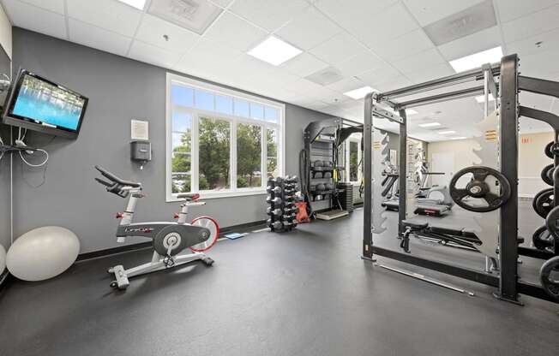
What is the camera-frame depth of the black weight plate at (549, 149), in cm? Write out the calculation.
Edges: (551, 141), (550, 158)
Actual size parallel to the image plane ≈ 25.0 cm
Apparent size = √((551 − 550)² + (158 − 141)²) = 17 px
Focal length ≈ 230 px
Distance from the camera = focal length × actual size / apparent size = 230 × 25.0 / 17 = 338.2 cm
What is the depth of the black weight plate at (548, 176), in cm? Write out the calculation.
Edges: (551, 163), (549, 185)
Actual size parallel to the image plane ≈ 31.6 cm
Apparent size = √((551 − 549)² + (185 − 163)²) = 22 px
Distance from the camera = focal length × actual size / apparent size = 230 × 31.6 / 22 = 330.4 cm
